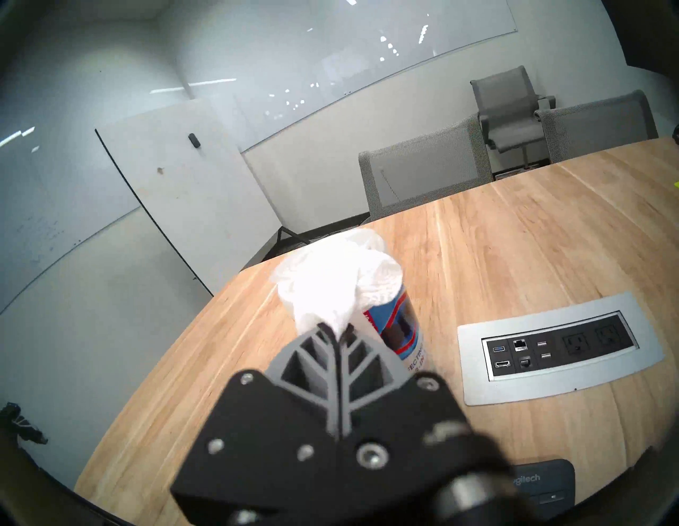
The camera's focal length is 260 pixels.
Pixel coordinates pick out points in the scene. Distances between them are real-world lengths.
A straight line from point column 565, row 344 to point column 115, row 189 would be 2.38 meters long.
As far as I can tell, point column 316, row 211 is 2.81 meters from the camera.
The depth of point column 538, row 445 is 0.20 meters.
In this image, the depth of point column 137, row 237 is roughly 1.72 meters.
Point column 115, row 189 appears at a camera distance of 1.62 meters.
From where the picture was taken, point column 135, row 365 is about 1.50 meters away.
